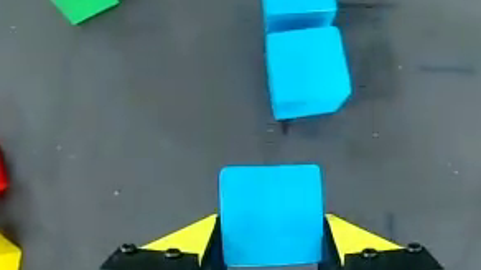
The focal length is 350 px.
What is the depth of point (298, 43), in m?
0.138
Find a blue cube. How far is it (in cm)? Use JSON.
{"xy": [270, 204], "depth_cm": 9.4}
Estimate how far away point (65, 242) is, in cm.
13.7
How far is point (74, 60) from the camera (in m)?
0.165
